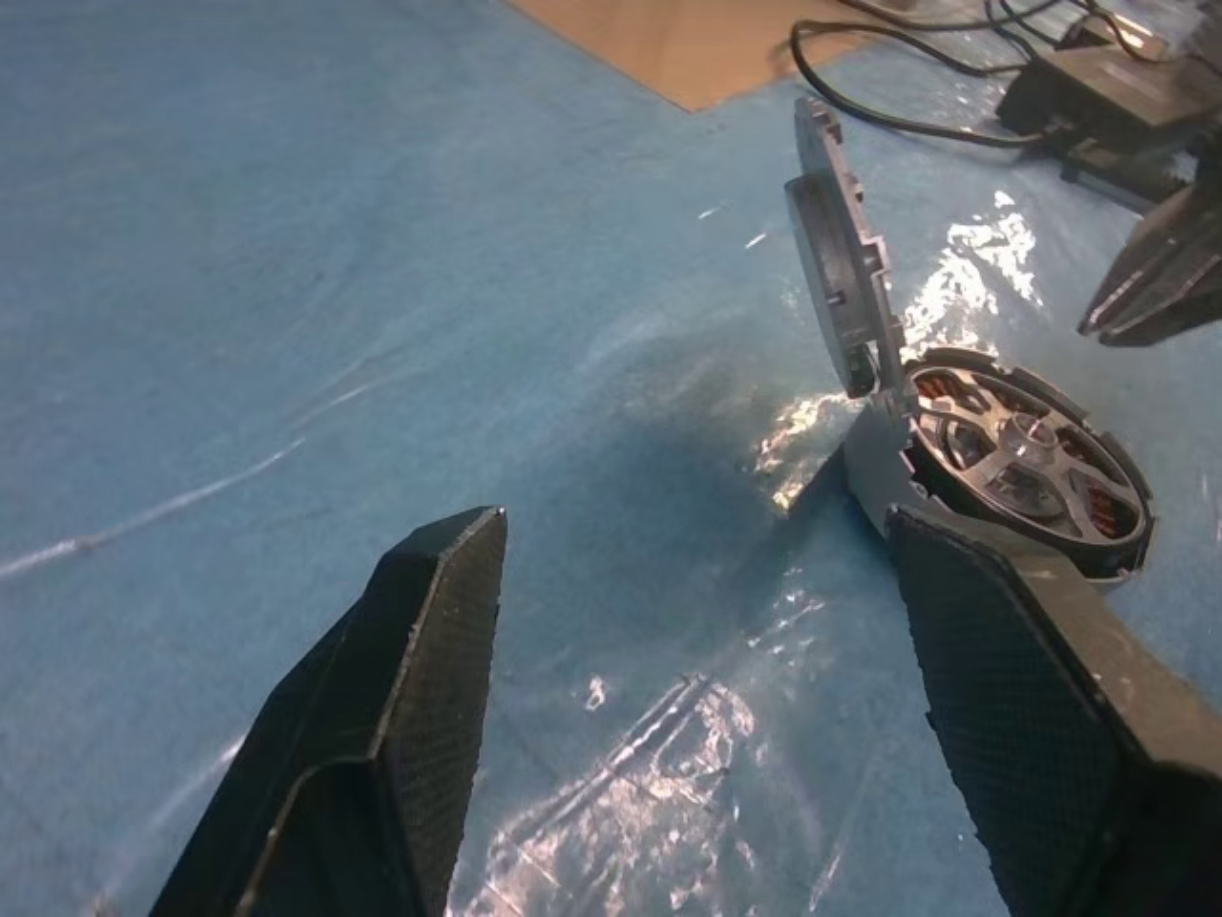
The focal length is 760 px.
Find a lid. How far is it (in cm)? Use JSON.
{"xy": [846, 266], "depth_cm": 17.5}
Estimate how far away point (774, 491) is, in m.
0.241
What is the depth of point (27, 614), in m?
0.158
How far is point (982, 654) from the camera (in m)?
0.078
